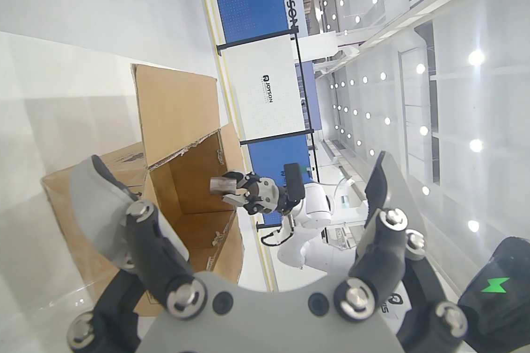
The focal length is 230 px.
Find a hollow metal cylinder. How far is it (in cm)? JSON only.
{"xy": [218, 186], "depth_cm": 44.4}
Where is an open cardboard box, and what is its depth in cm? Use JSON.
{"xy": [177, 114], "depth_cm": 30.0}
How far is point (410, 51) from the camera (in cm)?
484.5
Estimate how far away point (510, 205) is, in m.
3.248
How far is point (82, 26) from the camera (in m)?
0.976
